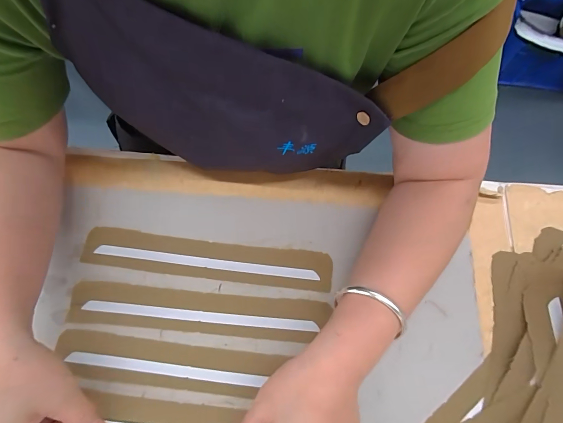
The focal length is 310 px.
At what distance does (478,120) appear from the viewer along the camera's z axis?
9.28 inches

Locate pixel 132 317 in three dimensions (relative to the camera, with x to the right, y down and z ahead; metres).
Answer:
(-0.151, 0.107, 0.318)

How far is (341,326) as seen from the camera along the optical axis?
0.753 feet

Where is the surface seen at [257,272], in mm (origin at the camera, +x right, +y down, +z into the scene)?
(-25, 65, 330)

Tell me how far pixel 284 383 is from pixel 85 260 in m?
0.242

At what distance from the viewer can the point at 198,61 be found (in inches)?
8.28

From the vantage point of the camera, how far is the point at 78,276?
32.8 centimetres

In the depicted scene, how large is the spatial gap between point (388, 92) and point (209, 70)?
13.1cm

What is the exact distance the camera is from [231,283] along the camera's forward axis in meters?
0.326

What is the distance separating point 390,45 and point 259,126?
115mm

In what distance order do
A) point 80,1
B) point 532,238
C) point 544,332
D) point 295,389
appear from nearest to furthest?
point 80,1
point 295,389
point 544,332
point 532,238

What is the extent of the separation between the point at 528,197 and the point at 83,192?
1.649 ft

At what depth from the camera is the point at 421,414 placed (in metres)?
0.285

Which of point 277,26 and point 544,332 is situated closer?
point 277,26

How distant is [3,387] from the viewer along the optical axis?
0.214 meters

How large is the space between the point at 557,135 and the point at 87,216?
186.7 centimetres

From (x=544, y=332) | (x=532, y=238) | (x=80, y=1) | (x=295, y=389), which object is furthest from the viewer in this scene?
(x=532, y=238)

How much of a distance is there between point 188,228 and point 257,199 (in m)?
0.082

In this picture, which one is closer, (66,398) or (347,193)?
(66,398)

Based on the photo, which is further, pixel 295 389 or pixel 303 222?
pixel 303 222

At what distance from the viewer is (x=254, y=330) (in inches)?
12.23

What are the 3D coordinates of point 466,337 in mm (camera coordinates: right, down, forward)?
(181, 124, 308)

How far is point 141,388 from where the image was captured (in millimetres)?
293
